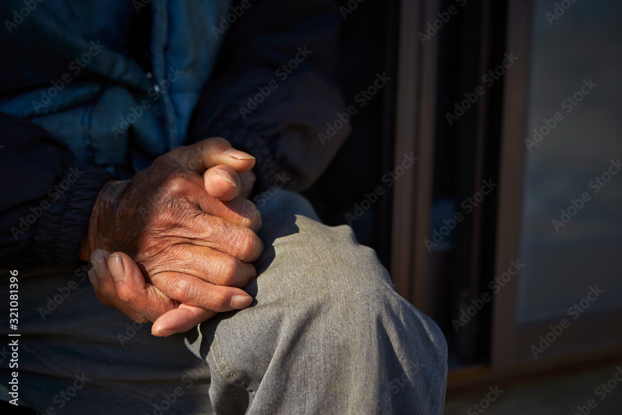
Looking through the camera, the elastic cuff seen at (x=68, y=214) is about 15 inches away.
